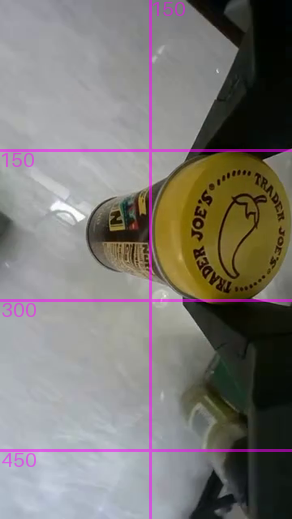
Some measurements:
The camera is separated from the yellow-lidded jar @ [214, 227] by 7.1cm.
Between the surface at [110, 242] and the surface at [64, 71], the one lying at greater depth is the surface at [64, 71].
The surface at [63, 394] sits 23.7cm from the camera.
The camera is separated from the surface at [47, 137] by 23.9cm.
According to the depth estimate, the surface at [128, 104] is 25.9cm from the camera.
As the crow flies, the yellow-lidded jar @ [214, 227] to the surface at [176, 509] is 32.4cm.
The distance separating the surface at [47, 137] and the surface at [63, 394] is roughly 23.5cm.
